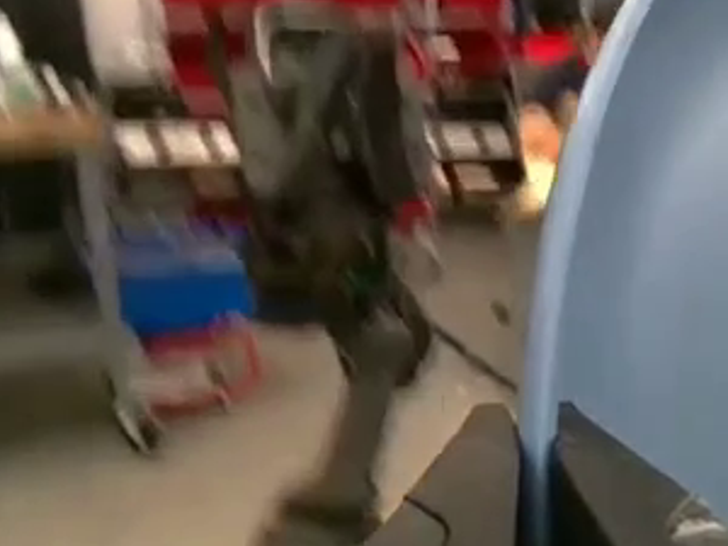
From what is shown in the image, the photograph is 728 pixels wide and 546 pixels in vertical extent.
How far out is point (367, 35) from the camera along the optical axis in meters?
0.292

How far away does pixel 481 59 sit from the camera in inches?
147.11

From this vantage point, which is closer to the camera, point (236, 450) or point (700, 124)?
point (700, 124)

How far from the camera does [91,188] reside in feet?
7.153

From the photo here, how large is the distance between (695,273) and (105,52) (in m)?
3.399

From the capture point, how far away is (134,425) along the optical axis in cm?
236.8

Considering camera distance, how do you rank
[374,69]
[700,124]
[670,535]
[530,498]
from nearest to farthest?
[670,535], [530,498], [700,124], [374,69]

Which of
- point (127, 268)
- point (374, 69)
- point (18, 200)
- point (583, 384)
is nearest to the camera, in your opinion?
point (583, 384)

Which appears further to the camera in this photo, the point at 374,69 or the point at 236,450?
the point at 236,450

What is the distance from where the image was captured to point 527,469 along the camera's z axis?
0.085m

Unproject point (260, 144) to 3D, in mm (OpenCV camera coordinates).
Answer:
(-40, -51, 318)

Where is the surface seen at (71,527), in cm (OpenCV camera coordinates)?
(-72.7, 64.1, 203.7)

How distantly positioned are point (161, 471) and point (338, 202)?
207.3cm

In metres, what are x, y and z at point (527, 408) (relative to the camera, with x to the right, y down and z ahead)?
(0.019, 0.016, 0.091)

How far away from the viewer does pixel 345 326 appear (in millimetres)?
475

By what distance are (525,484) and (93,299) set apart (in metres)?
2.565

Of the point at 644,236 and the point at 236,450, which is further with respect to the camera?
the point at 236,450

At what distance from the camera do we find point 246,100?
1.054ft

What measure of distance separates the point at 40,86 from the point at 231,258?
0.689 metres

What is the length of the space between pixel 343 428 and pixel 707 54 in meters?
0.492

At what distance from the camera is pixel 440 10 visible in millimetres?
3665

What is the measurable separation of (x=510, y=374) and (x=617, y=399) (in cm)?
268.4

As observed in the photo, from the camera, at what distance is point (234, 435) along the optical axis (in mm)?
2446
